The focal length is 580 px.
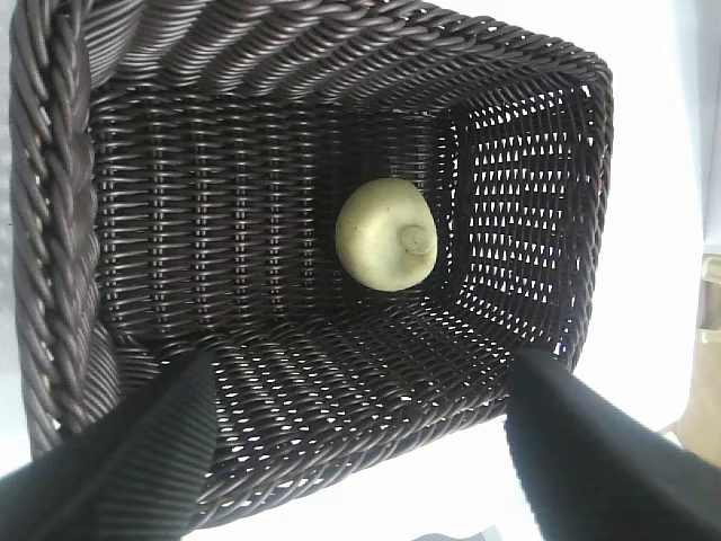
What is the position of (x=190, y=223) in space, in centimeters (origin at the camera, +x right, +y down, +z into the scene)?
(-8.2, -1.5, 27.2)

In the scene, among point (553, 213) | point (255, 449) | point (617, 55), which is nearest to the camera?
point (255, 449)

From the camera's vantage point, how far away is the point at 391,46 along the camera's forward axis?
225mm

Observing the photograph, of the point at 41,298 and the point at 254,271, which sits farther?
the point at 254,271

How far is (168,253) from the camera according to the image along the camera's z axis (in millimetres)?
267

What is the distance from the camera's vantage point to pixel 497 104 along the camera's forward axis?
321mm

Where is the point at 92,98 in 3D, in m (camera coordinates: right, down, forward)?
(-0.111, -0.063, 0.236)

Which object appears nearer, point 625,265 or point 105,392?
point 105,392

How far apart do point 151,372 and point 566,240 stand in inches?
8.65

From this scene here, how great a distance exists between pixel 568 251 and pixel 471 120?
0.310 ft

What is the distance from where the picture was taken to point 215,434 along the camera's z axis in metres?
0.118

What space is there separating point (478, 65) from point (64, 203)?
0.592ft

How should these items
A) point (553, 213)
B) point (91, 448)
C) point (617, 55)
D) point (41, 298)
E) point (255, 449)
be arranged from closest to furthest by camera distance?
point (91, 448) < point (41, 298) < point (255, 449) < point (553, 213) < point (617, 55)

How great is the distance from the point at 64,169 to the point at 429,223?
19.9 cm

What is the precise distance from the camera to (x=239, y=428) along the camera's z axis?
0.765 ft

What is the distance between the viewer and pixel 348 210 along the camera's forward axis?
30.6 cm

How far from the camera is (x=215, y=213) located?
278 mm

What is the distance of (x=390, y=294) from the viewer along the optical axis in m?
0.352

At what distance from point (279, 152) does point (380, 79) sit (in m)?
0.063

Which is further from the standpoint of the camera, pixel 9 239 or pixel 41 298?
pixel 9 239

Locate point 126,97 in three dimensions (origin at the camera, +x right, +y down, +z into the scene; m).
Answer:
(-0.100, -0.066, 0.243)

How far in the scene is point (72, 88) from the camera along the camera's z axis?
156mm

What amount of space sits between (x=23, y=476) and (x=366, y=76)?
22.3cm
